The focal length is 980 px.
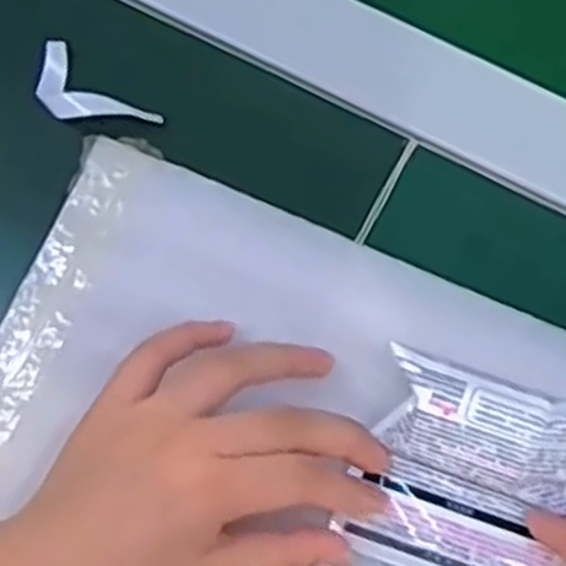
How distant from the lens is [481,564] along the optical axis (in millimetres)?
389

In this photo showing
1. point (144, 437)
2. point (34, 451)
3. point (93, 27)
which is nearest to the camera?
point (144, 437)

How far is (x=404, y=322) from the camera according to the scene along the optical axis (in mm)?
423

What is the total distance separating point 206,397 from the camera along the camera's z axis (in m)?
0.382

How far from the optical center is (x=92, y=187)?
447mm

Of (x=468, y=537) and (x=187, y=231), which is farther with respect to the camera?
(x=187, y=231)

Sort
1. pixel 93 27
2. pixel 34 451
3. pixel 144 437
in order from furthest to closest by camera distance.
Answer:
1. pixel 93 27
2. pixel 34 451
3. pixel 144 437

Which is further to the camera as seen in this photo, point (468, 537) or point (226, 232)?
point (226, 232)

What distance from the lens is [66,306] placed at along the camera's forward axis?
43.6 centimetres

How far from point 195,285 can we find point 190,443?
92 mm

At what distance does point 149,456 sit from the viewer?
0.364 meters

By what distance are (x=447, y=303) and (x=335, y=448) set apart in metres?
0.087

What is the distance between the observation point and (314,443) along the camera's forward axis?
1.248 feet

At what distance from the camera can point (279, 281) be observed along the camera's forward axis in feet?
1.414

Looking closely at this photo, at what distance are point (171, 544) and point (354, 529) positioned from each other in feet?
0.268

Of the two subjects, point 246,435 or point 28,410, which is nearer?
point 246,435

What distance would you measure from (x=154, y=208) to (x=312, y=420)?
0.419ft

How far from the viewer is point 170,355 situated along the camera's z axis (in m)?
0.402

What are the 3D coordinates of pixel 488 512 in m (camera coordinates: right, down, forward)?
(0.085, 0.095, 0.396)

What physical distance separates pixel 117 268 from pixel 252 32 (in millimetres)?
137

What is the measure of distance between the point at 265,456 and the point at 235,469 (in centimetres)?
1.4

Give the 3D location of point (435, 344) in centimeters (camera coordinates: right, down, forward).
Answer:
(6.7, 2.7, 42.2)

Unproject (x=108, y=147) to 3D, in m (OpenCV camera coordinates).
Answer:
(-0.078, -0.060, 0.451)
